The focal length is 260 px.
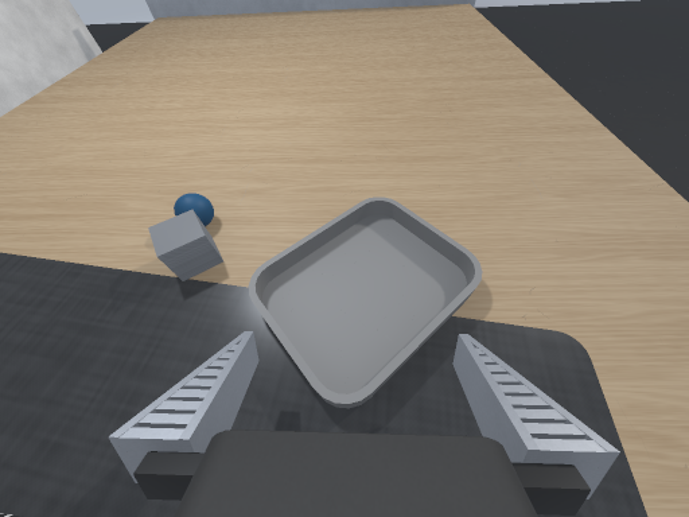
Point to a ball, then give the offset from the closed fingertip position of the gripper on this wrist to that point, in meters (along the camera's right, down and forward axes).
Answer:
(197, 205), offset (-0.111, -0.077, 0.075)

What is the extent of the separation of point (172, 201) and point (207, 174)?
0.04m

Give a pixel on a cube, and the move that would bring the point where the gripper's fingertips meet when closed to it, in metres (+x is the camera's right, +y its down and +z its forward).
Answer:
[185, 245], offset (-0.102, -0.047, 0.046)

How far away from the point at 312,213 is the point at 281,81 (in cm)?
27.2

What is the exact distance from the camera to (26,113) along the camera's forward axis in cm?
33.6

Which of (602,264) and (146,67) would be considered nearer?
(602,264)

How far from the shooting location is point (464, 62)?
15.09 inches

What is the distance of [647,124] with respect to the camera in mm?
1568

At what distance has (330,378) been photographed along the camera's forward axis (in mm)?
135

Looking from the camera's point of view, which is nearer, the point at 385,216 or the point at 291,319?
the point at 291,319

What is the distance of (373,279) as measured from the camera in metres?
0.17

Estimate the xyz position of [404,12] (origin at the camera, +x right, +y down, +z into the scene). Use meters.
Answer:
(0.128, -0.526, 0.554)

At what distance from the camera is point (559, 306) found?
0.16 metres

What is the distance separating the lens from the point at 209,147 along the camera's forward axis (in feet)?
0.90

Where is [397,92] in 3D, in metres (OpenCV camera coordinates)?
(0.069, -0.214, 0.334)

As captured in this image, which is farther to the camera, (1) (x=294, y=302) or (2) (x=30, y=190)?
(2) (x=30, y=190)

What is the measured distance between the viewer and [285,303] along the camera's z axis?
0.16m

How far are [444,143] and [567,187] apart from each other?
0.11 m

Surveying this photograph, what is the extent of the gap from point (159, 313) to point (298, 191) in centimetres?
13.6

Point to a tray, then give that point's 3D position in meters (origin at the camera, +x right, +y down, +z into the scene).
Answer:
(362, 296), at (0.011, 0.024, 0.162)
